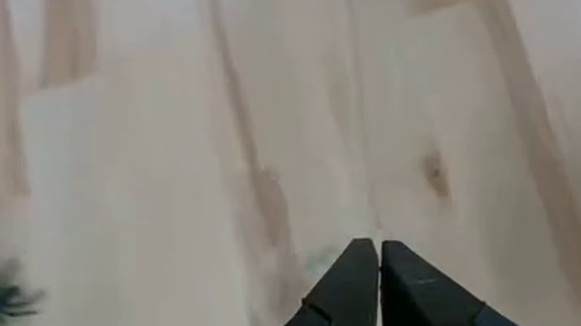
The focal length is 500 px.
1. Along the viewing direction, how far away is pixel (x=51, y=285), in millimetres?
around 217 millimetres
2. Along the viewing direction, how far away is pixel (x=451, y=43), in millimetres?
around 200 millimetres
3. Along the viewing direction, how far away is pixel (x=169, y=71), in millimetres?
around 226 millimetres
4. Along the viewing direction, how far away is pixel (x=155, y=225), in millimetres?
around 212 millimetres
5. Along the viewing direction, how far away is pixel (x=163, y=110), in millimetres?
around 222 millimetres
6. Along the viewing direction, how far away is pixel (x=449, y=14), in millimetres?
around 203 millimetres
